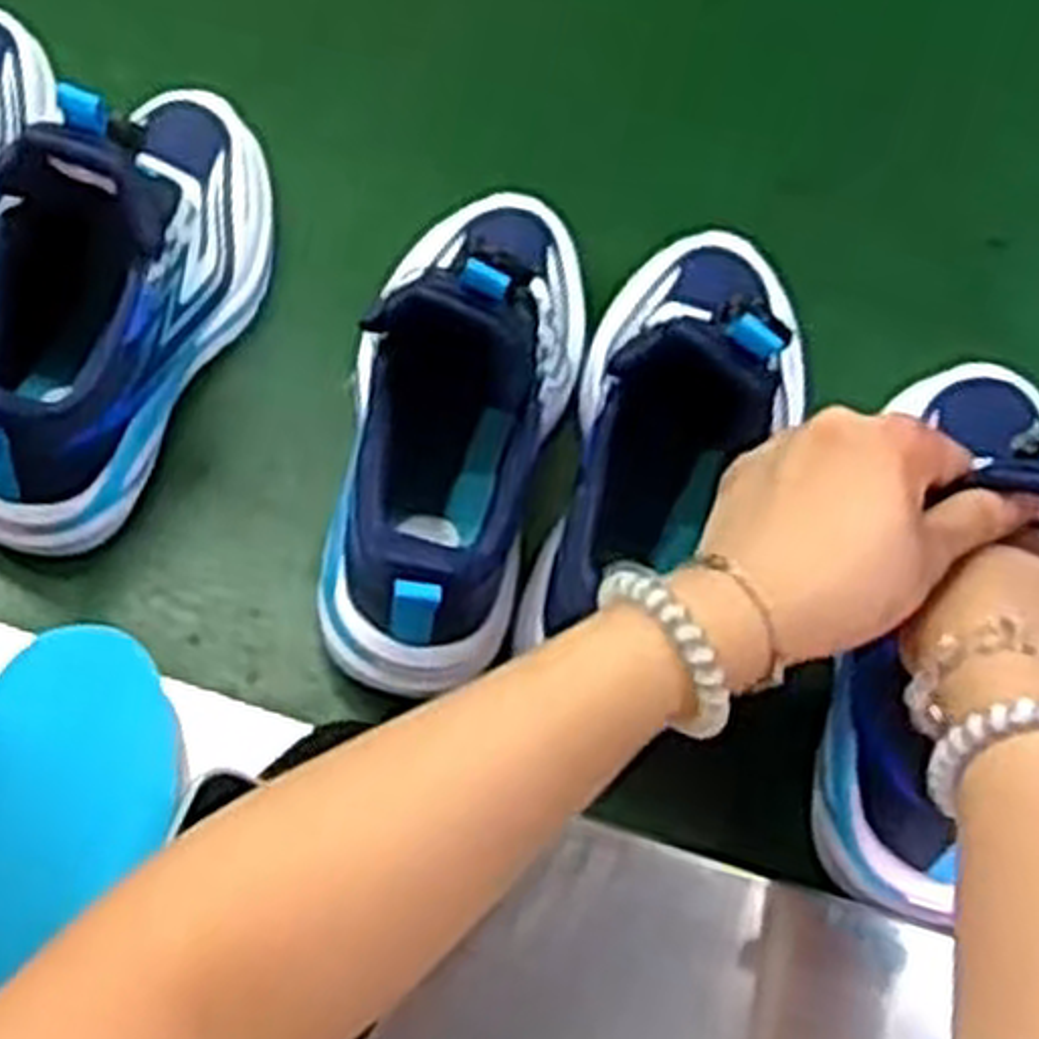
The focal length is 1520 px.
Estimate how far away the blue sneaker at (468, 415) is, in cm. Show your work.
Edges: (509, 192), (382, 695)
Actual size parallel to the image plane ~ 20.3 cm
Size in pixels = sqrt((509 - 382)**2 + (695 - 192)**2) = 519 px
Depth = focal length * actual size / size in pixels = 1520 * 20.3 / 519 = 59.5 cm
